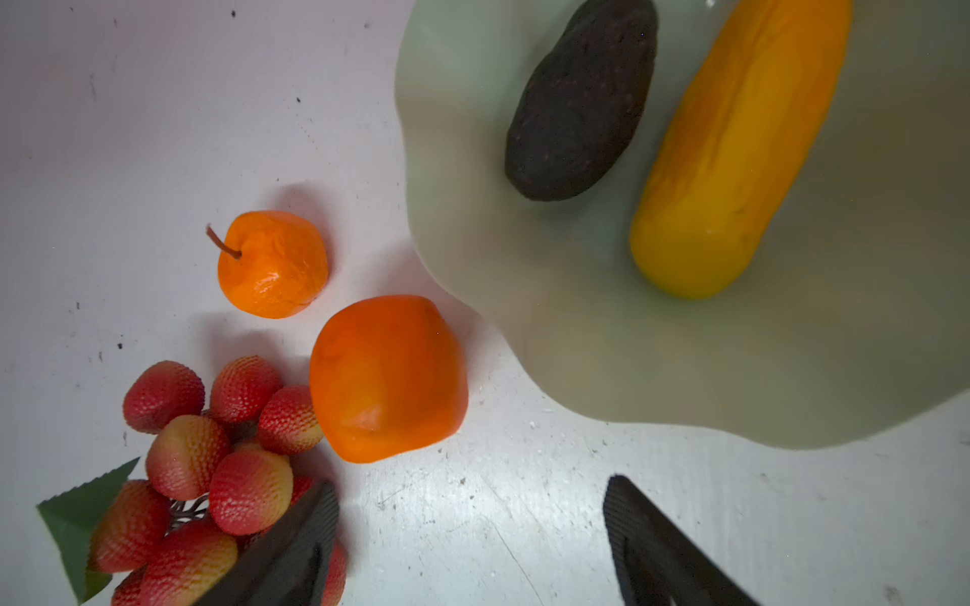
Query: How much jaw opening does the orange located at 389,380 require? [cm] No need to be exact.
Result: Best guess: 7 centimetres.
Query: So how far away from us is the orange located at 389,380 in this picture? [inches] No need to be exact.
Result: 5 inches or so.
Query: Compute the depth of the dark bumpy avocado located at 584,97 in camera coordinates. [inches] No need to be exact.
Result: Approximately 5 inches.
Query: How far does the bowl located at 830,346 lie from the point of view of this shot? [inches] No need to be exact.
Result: Its depth is about 5 inches.
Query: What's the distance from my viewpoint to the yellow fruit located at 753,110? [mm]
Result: Roughly 119 millimetres.
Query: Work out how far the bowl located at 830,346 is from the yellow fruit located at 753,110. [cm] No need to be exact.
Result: I'd say 8 centimetres.
